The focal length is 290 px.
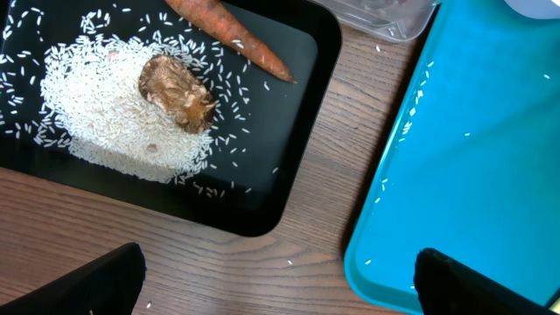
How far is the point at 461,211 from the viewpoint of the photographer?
284mm

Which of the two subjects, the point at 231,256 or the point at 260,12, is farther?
the point at 231,256

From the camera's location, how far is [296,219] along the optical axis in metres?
0.276

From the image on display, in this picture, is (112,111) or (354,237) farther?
(354,237)

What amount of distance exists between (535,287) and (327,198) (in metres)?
0.255

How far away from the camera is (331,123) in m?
0.262

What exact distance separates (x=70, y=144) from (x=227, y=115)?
0.461 feet

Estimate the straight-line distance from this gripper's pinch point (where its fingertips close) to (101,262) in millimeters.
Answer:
52

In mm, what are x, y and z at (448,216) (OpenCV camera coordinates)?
(169, 58, 284)

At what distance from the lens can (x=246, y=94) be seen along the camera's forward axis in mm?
249

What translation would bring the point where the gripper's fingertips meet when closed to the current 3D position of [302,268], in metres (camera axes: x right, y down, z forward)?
(0.023, 0.077, 0.191)

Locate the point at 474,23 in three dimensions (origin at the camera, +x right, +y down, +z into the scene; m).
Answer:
(0.175, -0.122, 0.253)

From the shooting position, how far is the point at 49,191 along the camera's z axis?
255mm

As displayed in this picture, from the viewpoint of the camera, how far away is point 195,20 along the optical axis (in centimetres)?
22.2

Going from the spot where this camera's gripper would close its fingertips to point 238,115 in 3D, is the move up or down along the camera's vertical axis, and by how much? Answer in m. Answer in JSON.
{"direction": "up", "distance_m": 0.072}

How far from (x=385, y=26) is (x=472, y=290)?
0.234m

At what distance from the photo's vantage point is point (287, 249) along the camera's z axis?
281mm

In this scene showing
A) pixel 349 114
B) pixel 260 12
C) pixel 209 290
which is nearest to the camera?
pixel 260 12

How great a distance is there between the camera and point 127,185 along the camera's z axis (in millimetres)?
253

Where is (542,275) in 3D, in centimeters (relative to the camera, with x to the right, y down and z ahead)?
(28.2, 12.5, 30.3)

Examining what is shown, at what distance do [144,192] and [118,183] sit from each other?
24mm

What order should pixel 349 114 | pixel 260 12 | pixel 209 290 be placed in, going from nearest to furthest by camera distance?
pixel 260 12, pixel 349 114, pixel 209 290

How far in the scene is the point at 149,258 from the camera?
273 millimetres

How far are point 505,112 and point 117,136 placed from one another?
0.359 m

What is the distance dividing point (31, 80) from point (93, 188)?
103 millimetres

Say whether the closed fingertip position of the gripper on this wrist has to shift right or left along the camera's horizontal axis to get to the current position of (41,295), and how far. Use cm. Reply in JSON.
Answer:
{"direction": "left", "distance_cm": 5.0}
